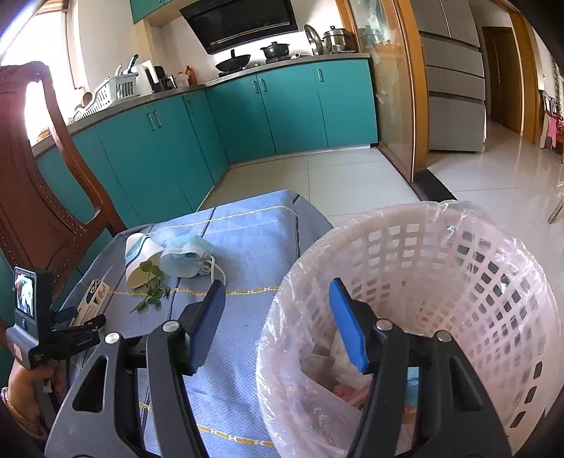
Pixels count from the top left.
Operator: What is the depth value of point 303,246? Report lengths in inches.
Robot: 11.8 in
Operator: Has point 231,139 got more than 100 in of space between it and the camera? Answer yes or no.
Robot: no
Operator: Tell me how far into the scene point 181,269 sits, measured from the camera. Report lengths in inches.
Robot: 10.2 in
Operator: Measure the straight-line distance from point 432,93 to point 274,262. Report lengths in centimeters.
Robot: 171.5 cm
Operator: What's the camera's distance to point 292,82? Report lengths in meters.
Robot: 1.324 m
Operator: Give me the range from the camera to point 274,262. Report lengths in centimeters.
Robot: 25.6 cm
